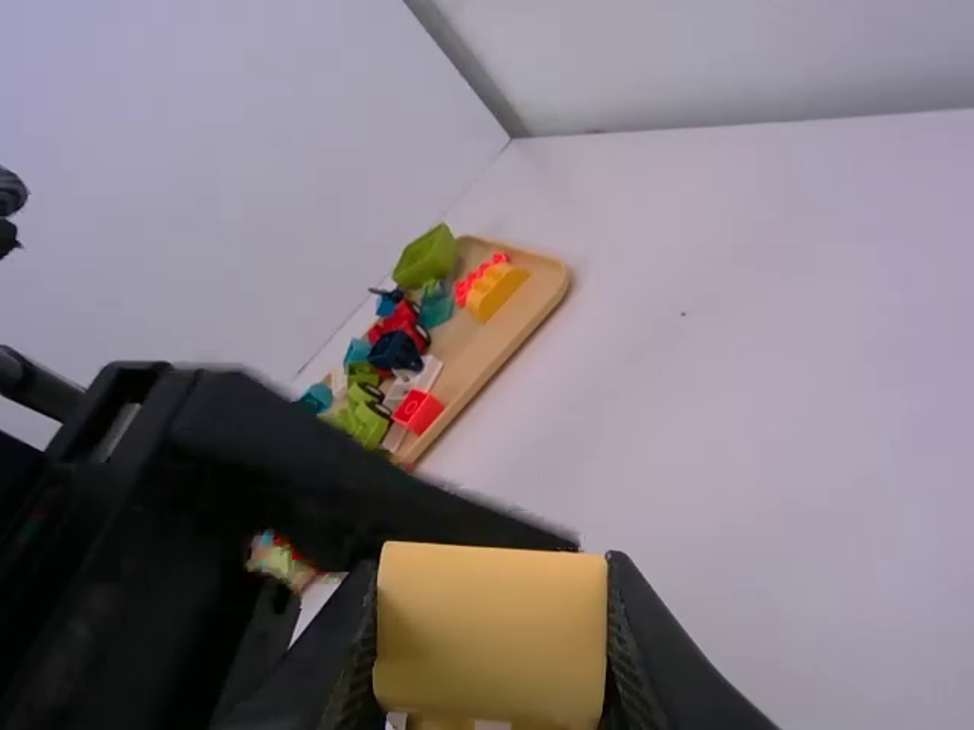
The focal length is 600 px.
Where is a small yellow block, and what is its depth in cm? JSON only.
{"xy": [498, 282], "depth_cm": 53.7}
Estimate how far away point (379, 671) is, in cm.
6.5
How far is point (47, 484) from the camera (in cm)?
10.7
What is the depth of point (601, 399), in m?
0.382
